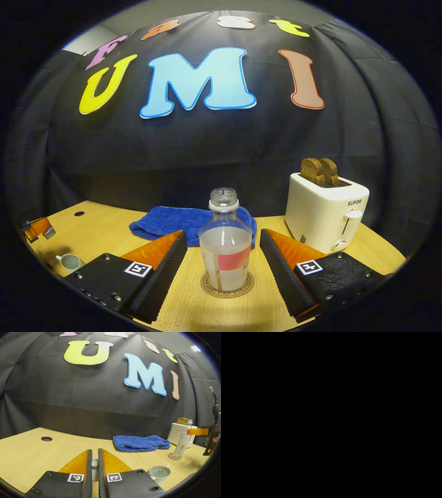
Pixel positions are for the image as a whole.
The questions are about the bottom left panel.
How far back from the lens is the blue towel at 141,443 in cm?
The depth of the blue towel at 141,443 is 43.5 centimetres.
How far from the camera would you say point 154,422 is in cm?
Point 154,422 is at a depth of 59.4 centimetres.
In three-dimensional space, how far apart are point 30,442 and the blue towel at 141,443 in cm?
A straight line from point 30,442 to the blue towel at 141,443 would be 54.3 centimetres long.
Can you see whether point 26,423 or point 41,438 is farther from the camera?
Of point 26,423 and point 41,438, the one sitting further away is point 26,423.
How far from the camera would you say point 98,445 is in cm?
The depth of point 98,445 is 42.2 centimetres.
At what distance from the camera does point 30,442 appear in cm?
Point 30,442 has a depth from the camera of 23.8 centimetres.
